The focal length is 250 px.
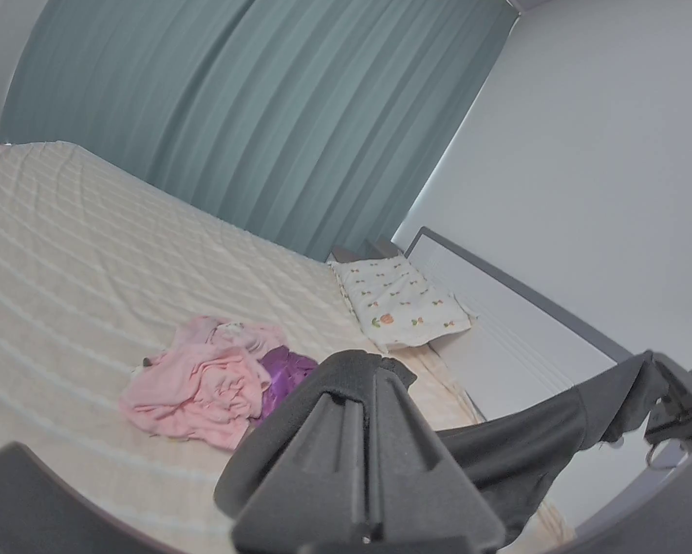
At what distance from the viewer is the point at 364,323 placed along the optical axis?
36.45 inches

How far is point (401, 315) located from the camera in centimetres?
92.7

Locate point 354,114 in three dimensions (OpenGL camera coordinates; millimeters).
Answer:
(39, 986, -1353)

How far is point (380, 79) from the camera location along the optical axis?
4.171ft

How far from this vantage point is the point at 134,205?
79.1 cm

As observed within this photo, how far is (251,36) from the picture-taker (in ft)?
3.349

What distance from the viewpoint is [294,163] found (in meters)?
1.422

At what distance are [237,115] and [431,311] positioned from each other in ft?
4.785

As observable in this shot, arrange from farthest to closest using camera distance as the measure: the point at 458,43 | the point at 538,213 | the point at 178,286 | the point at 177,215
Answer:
the point at 458,43
the point at 177,215
the point at 538,213
the point at 178,286

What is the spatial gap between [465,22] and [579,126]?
1292 mm

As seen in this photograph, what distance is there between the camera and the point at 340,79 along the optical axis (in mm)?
1237

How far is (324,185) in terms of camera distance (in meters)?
1.526

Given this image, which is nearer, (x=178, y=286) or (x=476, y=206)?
(x=178, y=286)

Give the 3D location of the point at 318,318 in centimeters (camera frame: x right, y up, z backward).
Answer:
(-9.3, -14.2, -86.7)

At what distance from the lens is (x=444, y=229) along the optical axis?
129.8cm

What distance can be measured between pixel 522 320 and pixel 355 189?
1251 millimetres

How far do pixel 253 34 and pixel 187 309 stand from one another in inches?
60.42

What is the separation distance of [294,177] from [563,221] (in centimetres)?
139.5

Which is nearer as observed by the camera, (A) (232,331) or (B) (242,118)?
(A) (232,331)

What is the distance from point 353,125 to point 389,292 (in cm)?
104.5

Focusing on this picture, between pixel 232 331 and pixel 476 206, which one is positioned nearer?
pixel 232 331

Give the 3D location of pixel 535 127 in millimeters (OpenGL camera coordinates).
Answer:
(900, 686, -871)

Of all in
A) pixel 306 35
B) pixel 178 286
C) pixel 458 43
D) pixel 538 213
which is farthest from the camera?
pixel 458 43
